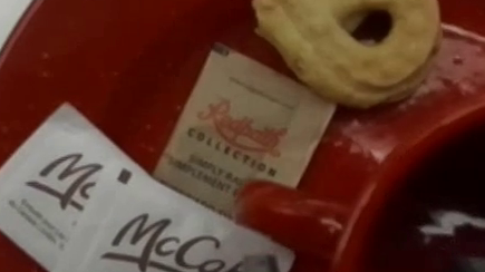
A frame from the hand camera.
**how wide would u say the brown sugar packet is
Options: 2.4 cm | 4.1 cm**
4.1 cm

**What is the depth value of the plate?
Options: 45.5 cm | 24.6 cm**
24.6 cm

